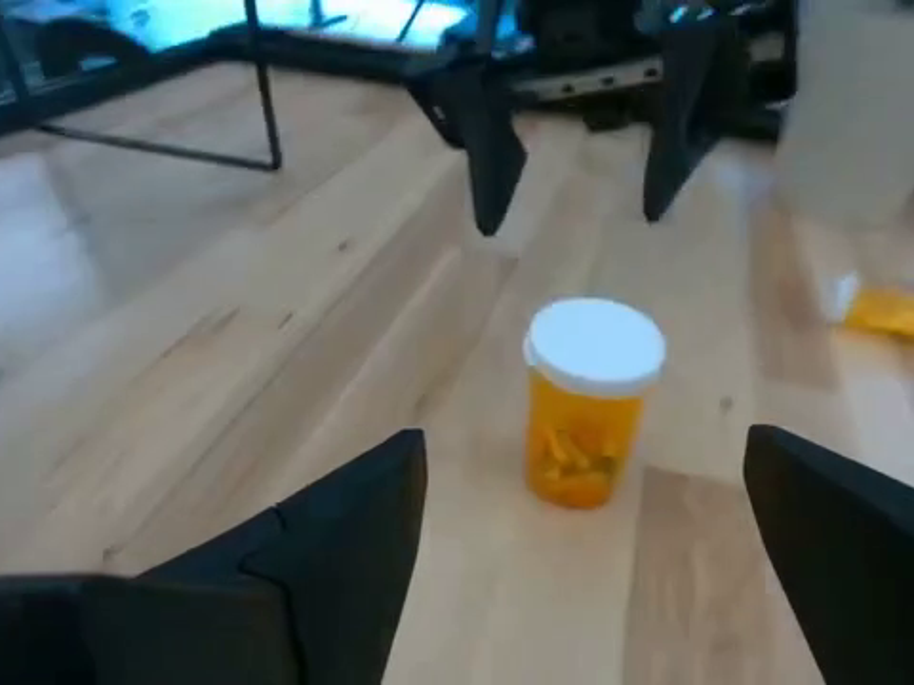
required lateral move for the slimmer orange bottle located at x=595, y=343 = right
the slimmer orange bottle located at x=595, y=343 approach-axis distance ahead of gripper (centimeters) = 9.3
